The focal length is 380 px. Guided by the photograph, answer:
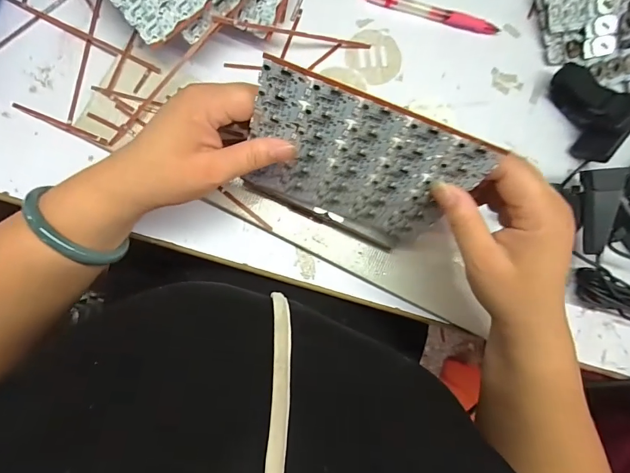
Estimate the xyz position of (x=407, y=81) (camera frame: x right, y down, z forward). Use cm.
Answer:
(8.9, -15.1, 36.2)

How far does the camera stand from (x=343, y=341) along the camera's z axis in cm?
25.3

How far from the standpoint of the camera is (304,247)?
1.061 feet

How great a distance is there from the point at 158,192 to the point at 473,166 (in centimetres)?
19.5

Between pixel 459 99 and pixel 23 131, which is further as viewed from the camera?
pixel 459 99

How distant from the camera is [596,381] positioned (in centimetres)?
40.1

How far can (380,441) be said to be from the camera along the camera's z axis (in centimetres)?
22.9

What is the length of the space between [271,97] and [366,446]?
216mm

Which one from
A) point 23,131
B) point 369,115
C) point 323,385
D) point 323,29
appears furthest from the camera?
point 323,29

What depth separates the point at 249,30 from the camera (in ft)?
1.046

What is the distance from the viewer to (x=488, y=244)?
0.237 m

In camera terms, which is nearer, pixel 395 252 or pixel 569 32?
pixel 395 252

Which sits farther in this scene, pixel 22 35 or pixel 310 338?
pixel 22 35

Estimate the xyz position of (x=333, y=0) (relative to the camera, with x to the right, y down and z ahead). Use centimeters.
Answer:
(1.8, -22.7, 35.5)

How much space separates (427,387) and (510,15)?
37.9 centimetres

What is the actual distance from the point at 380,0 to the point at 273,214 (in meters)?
0.235

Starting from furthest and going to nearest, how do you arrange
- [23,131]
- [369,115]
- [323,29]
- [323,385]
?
[323,29]
[23,131]
[323,385]
[369,115]

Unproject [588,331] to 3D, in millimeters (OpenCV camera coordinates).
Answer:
(261, 90, 371)

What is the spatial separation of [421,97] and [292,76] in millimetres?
196

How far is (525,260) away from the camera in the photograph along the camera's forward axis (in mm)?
227

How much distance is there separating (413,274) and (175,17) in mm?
288

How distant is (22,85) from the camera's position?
12.04 inches

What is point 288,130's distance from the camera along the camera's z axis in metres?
0.242
